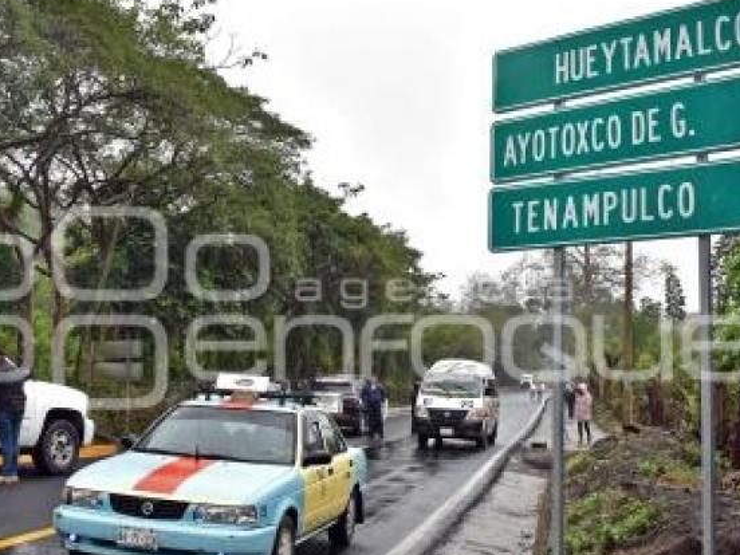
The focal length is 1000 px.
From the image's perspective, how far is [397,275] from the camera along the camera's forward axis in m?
62.7

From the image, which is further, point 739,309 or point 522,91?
point 739,309

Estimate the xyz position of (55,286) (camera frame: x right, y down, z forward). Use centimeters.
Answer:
(-911, 25, 2865)

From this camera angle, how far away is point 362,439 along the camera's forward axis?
1133 inches

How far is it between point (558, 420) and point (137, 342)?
2729cm

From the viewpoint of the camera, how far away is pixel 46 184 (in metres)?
27.3

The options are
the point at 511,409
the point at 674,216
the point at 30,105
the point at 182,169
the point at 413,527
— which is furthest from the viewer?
the point at 511,409

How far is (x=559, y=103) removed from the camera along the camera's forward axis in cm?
690

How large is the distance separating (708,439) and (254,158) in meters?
23.3

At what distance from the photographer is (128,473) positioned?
8.02 metres

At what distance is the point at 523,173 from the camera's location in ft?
22.8

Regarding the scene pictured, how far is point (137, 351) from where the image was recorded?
3253 cm

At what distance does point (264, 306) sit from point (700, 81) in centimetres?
3287

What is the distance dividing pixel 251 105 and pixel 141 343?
10.8 metres

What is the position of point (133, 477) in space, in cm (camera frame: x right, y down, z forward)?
(-189, 160, 787)

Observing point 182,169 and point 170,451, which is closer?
point 170,451

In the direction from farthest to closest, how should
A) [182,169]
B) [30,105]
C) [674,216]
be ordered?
[182,169], [30,105], [674,216]

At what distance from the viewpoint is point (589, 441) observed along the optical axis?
30.2 m

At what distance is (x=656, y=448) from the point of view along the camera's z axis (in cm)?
2078

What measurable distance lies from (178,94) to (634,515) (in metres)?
16.5

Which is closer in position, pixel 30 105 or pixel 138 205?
pixel 30 105

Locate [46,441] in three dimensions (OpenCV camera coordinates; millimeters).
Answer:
(-4782, 2424, 14532)

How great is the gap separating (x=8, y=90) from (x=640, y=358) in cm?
3396
